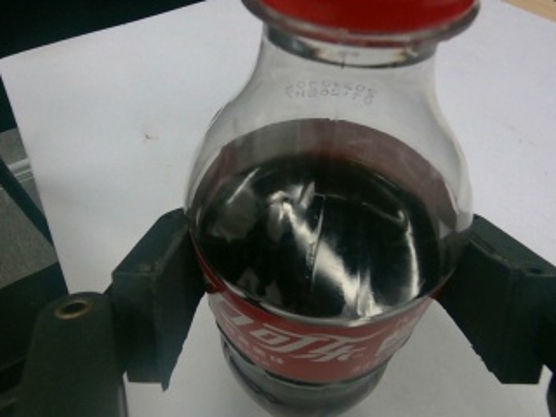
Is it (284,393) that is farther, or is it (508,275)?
(284,393)

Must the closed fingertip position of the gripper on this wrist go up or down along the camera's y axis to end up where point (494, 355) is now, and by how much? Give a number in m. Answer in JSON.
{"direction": "down", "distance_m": 0.023}

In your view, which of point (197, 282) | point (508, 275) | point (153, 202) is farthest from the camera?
point (153, 202)

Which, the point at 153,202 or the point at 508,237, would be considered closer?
the point at 508,237

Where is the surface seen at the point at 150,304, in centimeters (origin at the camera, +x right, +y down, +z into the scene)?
(-2.4, 1.8, 7.0)

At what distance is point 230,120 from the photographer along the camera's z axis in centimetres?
7.7

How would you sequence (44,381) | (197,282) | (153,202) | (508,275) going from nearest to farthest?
(44,381)
(508,275)
(197,282)
(153,202)

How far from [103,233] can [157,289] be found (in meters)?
0.177

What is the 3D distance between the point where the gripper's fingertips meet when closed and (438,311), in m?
0.112

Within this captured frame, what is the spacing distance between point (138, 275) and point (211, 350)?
12.5cm

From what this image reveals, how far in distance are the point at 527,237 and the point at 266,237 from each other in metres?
0.204

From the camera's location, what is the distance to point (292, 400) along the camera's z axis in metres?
0.110

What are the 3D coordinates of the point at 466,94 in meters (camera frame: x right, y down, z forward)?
(0.152, -0.092, 0.301)

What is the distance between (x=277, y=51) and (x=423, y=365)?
0.163 m

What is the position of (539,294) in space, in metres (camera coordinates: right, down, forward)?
(0.050, 0.016, 0.071)

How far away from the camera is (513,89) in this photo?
0.992 ft

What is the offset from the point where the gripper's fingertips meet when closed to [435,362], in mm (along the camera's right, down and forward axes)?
(63, 63, 61)

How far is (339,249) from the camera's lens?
0.069 metres

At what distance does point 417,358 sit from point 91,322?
6.12 inches

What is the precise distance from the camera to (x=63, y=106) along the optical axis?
1.012 ft

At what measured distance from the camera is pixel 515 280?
0.073m

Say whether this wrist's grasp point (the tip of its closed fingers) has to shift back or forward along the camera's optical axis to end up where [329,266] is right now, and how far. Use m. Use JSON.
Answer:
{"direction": "back", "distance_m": 0.043}

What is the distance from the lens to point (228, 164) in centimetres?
7.5

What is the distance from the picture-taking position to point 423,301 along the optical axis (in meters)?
0.073

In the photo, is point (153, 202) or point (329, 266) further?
point (153, 202)

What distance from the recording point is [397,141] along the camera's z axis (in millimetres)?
67

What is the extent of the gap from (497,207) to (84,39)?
39.9 cm
